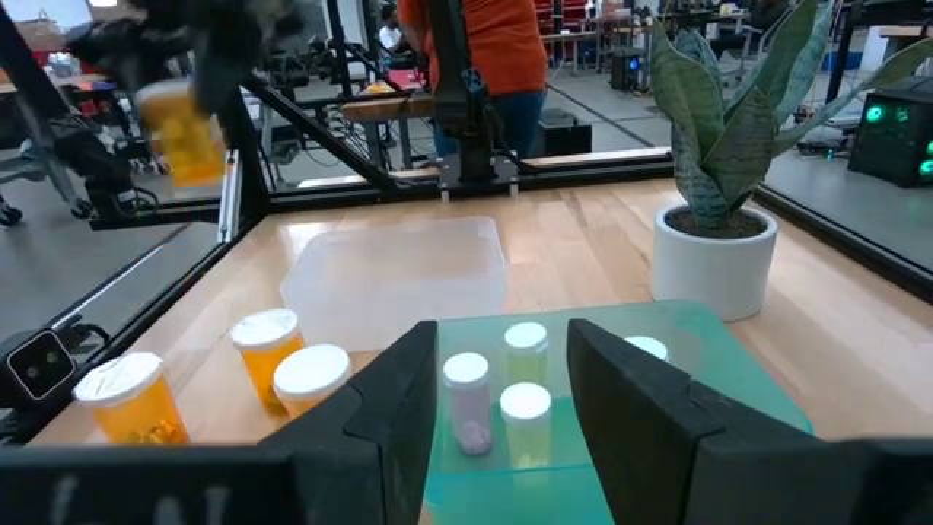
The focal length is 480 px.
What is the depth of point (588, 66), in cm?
464.5
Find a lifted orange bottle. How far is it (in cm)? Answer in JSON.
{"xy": [184, 129], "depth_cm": 31.5}
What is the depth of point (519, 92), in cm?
113.3
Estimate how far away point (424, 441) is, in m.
0.09
